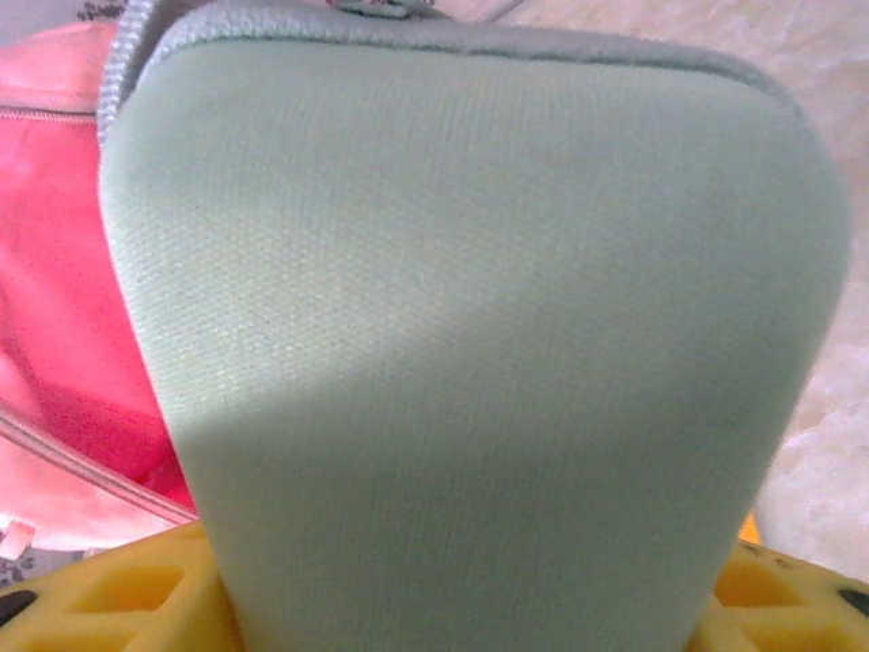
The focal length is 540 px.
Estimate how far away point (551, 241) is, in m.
0.05
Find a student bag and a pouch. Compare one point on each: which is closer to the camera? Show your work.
Student bag: pixel (63, 287), depth ≈ 23.4 cm
Pouch: pixel (475, 313), depth ≈ 4.9 cm
Compare the depths: 4.9 < 23.4
Closer: pouch
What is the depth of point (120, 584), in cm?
6.7
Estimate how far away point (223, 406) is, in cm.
5.4
